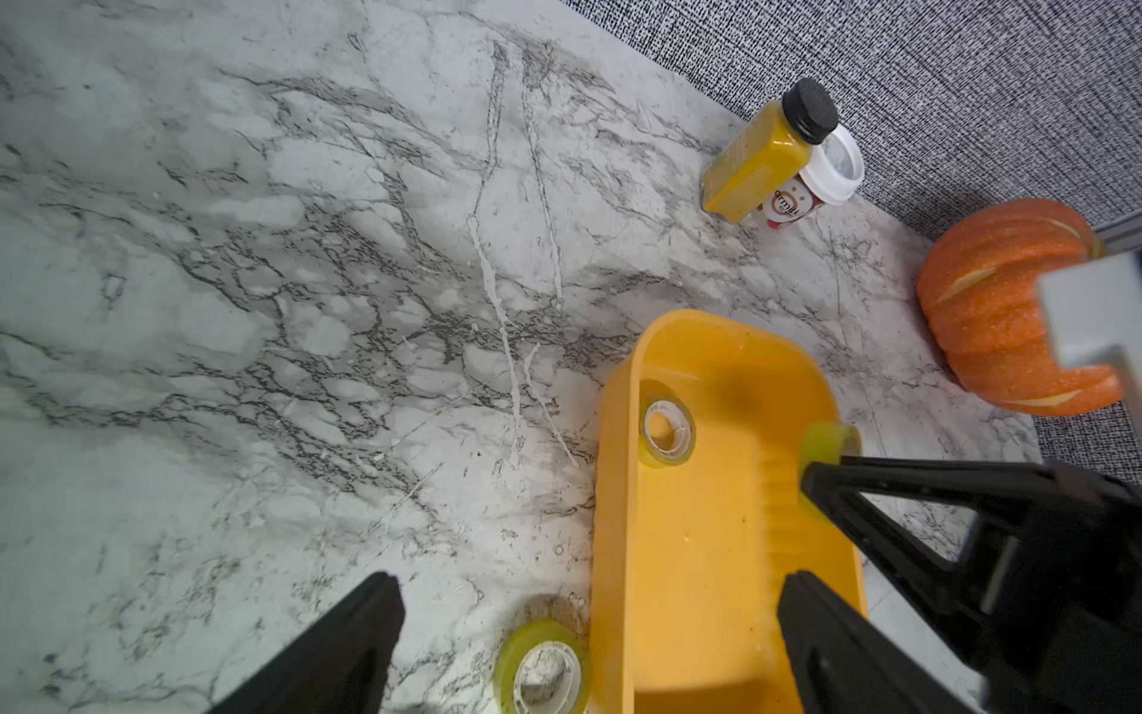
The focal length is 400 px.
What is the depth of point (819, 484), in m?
0.18
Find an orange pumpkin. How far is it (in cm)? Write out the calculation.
Position in the image: (1020, 239)
Edges: (1001, 204), (1027, 413)
Size in pixels = sqrt((1027 - 1001)**2 + (413 - 204)**2) = 211 px
Real size ~ 20.4 cm
Distance = focal length * real size / size in pixels = 400 * 20.4 / 211 = 38.7 cm
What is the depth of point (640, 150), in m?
0.34
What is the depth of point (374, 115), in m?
0.25
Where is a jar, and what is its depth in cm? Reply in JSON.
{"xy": [830, 177], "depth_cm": 31.6}
